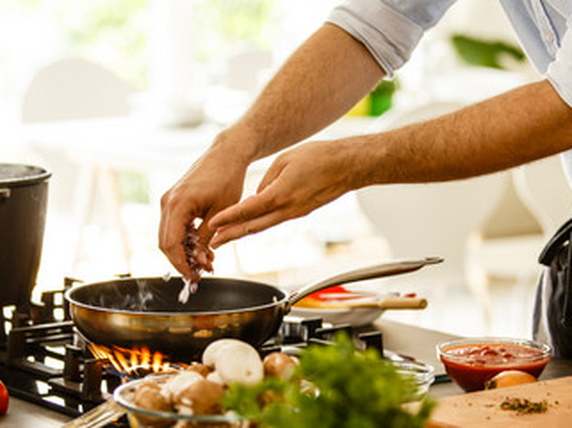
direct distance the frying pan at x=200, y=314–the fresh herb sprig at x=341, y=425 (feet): 2.4
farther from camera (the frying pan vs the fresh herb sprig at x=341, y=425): frying pan
